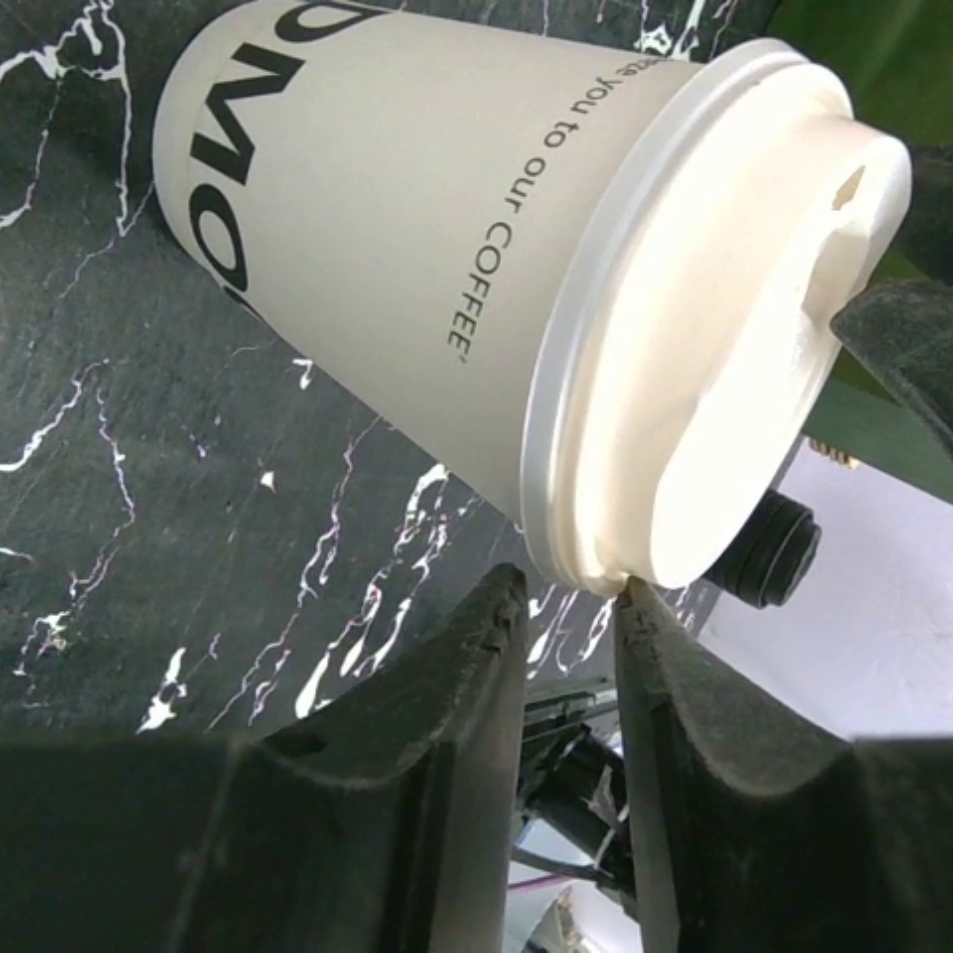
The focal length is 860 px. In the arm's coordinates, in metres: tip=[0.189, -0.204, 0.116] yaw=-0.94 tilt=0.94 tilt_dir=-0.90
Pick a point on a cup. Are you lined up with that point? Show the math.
Cup: pixel (550, 229)
Where the gripper would land if lowered straight down: (185, 354)
Offset right in the image ~ 0.008 m
Offset up in the image ~ 0.064 m
Image right, in the arm's axes = (cos(yaw), sin(yaw)) = (cos(-0.94), sin(-0.94)) = (0.590, -0.808)
Image up, in the arm's axes = (-sin(yaw), cos(yaw)) = (0.808, 0.590)
Move = offset right * image right + offset up * image up = 0.008 * (0.590, -0.808) + 0.064 * (0.808, 0.590) = (0.056, 0.031) m
Goal = tip + move = (0.189, -0.204) + (0.056, 0.031) = (0.245, -0.173) m
Length of the move = sqrt(0.056**2 + 0.031**2) = 0.064 m
Lined up (within 0.02 m)? 0.064 >= 0.02, so no
